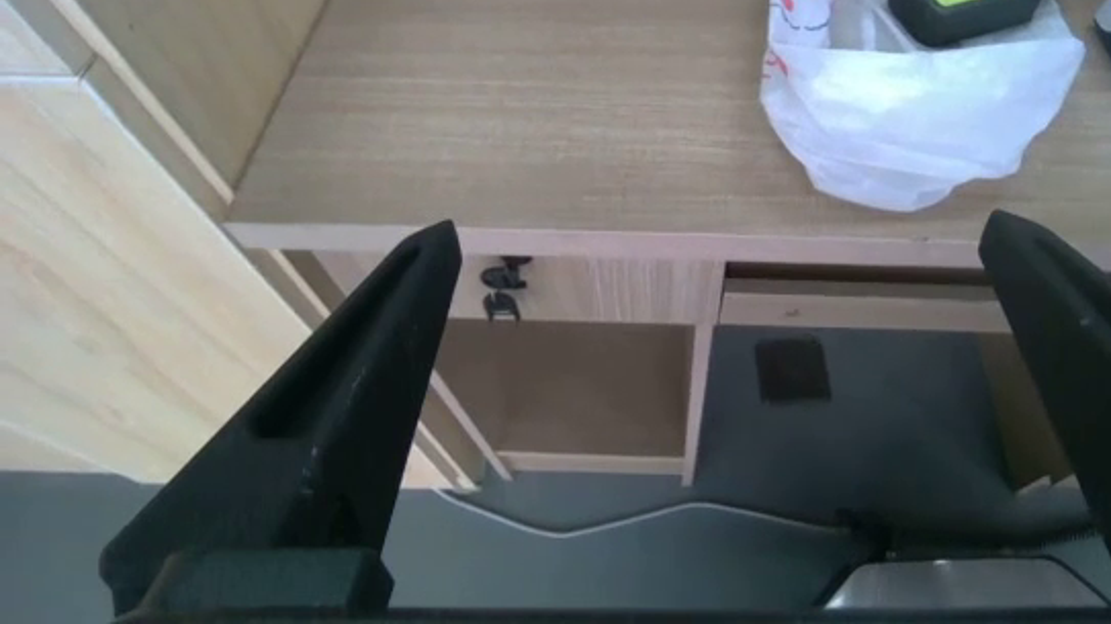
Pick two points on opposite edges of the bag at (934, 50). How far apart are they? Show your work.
True span: about 18.8 cm
Endpoints: (766, 50), (1085, 50)
Apparent span = 1085 - 766 = 319 px
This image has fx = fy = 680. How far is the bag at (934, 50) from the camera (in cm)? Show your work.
Depth = focal length * true span / apparent span = 680 * 18.8 / 319 = 40.1 cm
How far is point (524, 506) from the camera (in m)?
1.029
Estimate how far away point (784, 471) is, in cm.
105.4
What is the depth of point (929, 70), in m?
0.370
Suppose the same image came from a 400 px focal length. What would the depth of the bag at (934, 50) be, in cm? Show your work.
Depth = focal length * true span / apparent span = 400 * 18.8 / 319 = 23.6 cm
